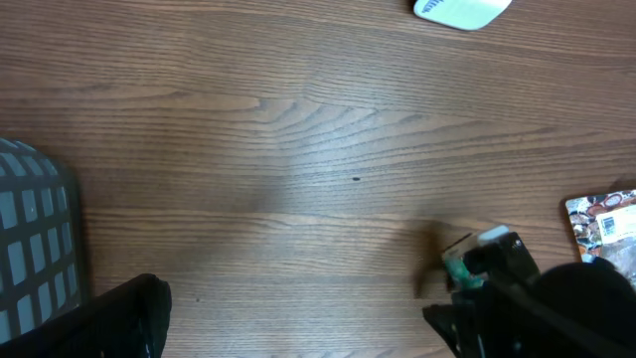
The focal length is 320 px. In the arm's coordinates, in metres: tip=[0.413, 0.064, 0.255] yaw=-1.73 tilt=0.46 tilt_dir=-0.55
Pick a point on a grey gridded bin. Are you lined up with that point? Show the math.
Grey gridded bin: pixel (43, 277)
Going straight down, the gripper lands at: (274, 201)
Error right in the image ≈ -0.170 m
Error up in the image ≈ -0.045 m
Image right, in the arm's axes = (cos(yaw), sin(yaw)) = (cos(-1.73), sin(-1.73)) = (-0.159, -0.987)
Image up, in the arm's axes = (-sin(yaw), cos(yaw)) = (0.987, -0.159)
Move = error right · image right + error up · image up = -0.170 · (-0.159, -0.987) + (-0.045) · (0.987, -0.159) = (-0.017, 0.175) m
New position = tip + move = (0.413, 0.064) + (-0.017, 0.175) = (0.396, 0.239) m
Distance to move = √((-0.017)² + 0.175²) = 0.176 m
Lined up (within 0.02 m)? 0.176 ≥ 0.02, so no
